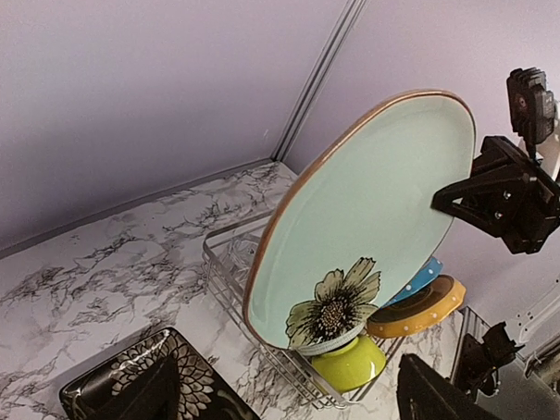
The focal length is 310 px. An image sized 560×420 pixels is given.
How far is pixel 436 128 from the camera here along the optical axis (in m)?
0.166

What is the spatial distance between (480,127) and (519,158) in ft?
1.682

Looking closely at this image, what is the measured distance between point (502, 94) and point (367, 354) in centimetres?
63.6

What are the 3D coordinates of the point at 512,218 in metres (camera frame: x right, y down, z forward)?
(0.193, 0.007, 0.210)

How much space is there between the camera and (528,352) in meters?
0.653

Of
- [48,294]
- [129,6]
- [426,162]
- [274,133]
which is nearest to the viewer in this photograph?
[426,162]

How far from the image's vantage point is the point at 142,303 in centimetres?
42.6

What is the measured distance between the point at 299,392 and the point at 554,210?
1.338 ft

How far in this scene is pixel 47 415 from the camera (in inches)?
9.65

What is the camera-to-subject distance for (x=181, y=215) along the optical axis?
23.69 inches

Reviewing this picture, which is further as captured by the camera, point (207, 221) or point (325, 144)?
point (325, 144)

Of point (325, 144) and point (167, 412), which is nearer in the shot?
point (167, 412)

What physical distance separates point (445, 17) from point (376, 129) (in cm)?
70.2

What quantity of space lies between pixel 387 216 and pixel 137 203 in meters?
0.511

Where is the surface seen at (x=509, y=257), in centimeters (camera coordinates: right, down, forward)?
(59.5, 12.2, 65.4)

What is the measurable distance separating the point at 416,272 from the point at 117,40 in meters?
0.460

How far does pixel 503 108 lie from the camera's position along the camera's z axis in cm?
57.1

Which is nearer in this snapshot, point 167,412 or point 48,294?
point 167,412

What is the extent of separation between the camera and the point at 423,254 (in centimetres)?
24.6

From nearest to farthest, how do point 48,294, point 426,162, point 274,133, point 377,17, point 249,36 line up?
1. point 426,162
2. point 48,294
3. point 249,36
4. point 377,17
5. point 274,133

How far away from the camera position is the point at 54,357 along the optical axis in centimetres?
30.3

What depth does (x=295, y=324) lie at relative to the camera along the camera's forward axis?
201 mm

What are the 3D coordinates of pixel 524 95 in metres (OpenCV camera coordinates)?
(0.174, -0.082, 0.166)
